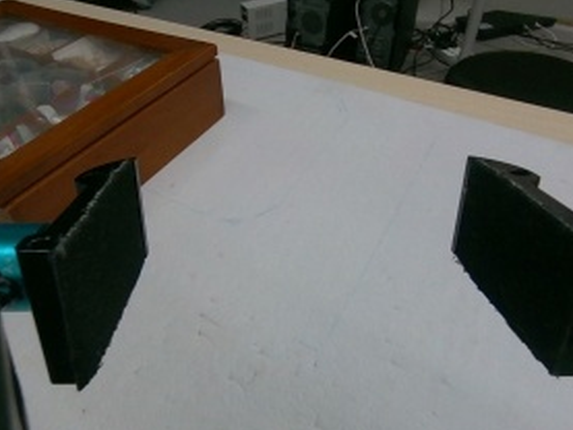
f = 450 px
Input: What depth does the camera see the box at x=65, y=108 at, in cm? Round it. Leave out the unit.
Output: 30
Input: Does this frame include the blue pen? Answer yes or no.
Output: no
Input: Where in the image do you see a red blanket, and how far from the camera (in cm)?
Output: not in this picture
